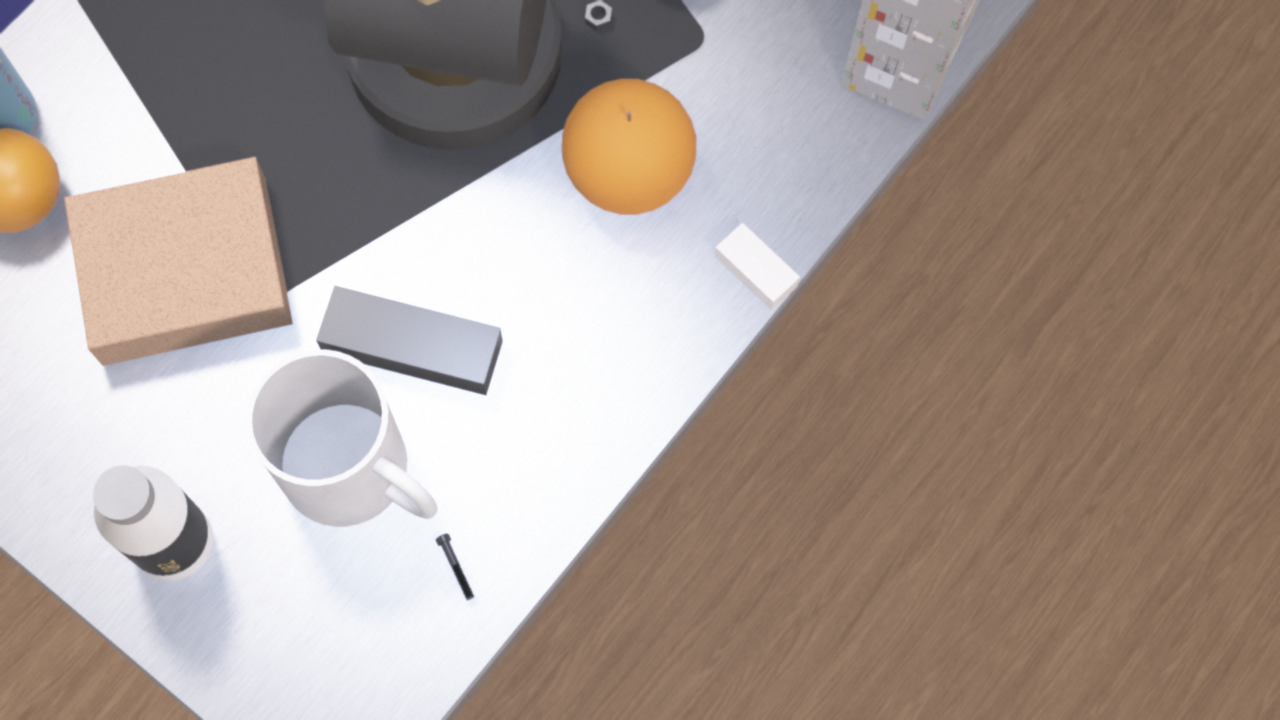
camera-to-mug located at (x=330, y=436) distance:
1110 mm.
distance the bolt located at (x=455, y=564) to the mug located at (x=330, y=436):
111 mm.
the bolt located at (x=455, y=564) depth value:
1083 mm.
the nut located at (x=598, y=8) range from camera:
1200 mm.
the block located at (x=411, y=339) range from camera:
1107 mm.
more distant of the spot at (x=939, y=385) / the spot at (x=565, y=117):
The spot at (x=939, y=385).
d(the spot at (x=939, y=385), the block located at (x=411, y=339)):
1078 mm.
